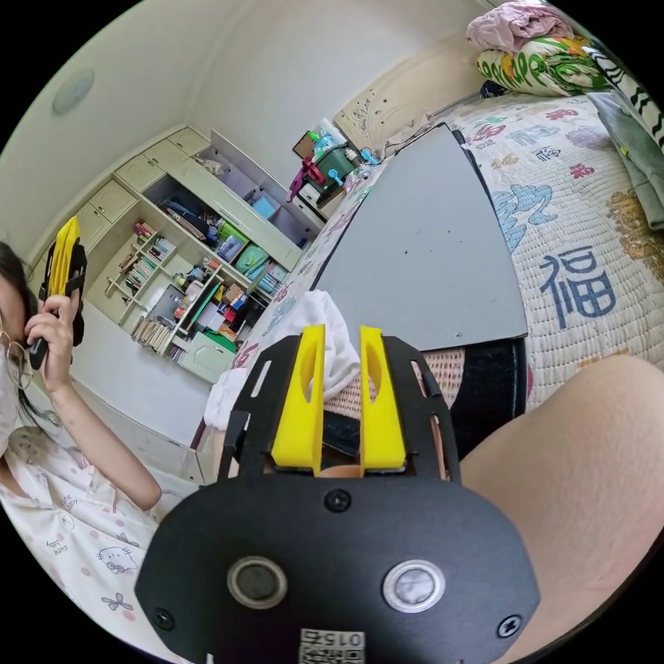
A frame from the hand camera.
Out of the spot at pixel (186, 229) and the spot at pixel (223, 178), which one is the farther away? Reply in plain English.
The spot at pixel (223, 178) is more distant.
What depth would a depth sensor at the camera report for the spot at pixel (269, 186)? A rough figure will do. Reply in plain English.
2.9 metres or so.
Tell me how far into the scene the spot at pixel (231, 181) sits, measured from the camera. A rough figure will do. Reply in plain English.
Somewhere near 2.8 metres.
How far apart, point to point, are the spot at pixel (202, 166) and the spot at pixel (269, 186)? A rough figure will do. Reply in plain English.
1.1 metres or so.
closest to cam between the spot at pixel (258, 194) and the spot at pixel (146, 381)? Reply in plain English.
The nearer one is the spot at pixel (146, 381).
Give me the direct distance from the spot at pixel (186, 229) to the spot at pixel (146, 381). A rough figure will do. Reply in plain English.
About 2.2 metres apart.
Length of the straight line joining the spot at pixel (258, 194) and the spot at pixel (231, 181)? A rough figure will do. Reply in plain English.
Close to 0.5 metres.
